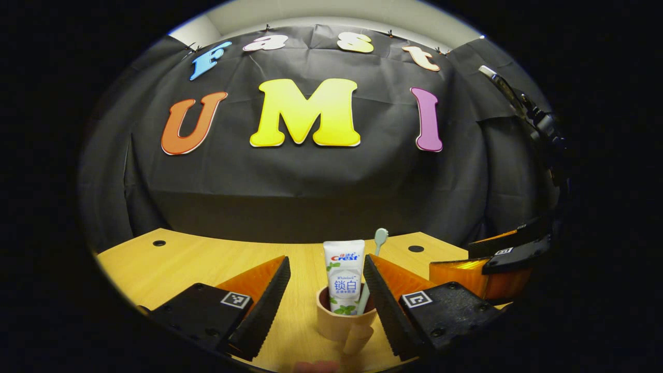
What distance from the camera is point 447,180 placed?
550mm

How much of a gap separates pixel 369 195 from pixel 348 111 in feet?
1.000

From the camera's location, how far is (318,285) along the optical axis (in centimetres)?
24.1

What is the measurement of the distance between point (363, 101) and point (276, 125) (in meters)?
0.296

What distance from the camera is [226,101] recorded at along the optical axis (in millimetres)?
414

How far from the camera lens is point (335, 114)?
1.490 feet

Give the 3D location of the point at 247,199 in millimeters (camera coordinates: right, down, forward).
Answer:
(-237, 34, 420)

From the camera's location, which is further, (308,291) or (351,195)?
(351,195)

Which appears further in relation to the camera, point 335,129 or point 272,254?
point 335,129

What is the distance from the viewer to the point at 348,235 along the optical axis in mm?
494

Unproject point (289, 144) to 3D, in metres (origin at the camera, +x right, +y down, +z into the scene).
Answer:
(-0.121, -0.144, 0.446)

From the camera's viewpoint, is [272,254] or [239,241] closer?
[272,254]

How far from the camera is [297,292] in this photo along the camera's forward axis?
216 mm

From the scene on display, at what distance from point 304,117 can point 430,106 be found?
1.606ft

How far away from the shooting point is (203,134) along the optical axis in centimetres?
39.7

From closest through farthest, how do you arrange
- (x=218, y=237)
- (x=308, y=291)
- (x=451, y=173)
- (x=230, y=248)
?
(x=308, y=291) → (x=230, y=248) → (x=218, y=237) → (x=451, y=173)

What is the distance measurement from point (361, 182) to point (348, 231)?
177 mm

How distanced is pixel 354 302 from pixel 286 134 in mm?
474

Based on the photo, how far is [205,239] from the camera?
0.371 meters

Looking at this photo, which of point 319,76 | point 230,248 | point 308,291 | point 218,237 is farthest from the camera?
point 319,76

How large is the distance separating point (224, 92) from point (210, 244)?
0.590 meters

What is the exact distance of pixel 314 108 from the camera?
448mm

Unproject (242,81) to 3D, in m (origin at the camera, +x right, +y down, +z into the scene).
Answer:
(-0.334, -0.458, 0.423)
